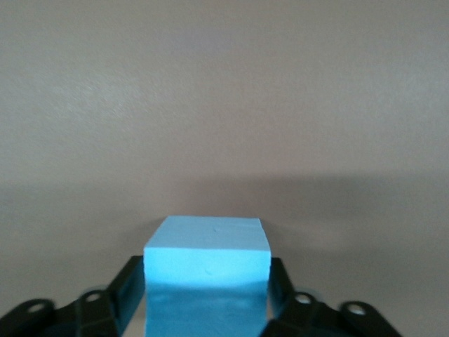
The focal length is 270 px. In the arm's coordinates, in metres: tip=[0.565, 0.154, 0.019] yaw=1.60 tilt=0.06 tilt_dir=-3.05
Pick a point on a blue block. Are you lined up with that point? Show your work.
Blue block: pixel (208, 271)
Spot straight below the gripper: (208, 268)
Error right in the image ≈ 0.002 m
Error up in the image ≈ 0.015 m
Image right, in the arm's axes = (cos(yaw), sin(yaw)) = (cos(1.60), sin(1.60)) = (-0.029, 1.000)
Image up, in the arm's axes = (-sin(yaw), cos(yaw)) = (-1.000, -0.029)
Move = error right · image right + error up · image up = 0.002 · (-0.029, 1.000) + 0.015 · (-1.000, -0.029) = (-0.015, 0.002) m
Target = tip + move = (0.565, 0.154) + (-0.015, 0.002) = (0.550, 0.156) m
Length of the move = √((-0.015)² + 0.002²) = 0.015 m
Lined up (within 0.02 m)? 0.015 < 0.02, so yes
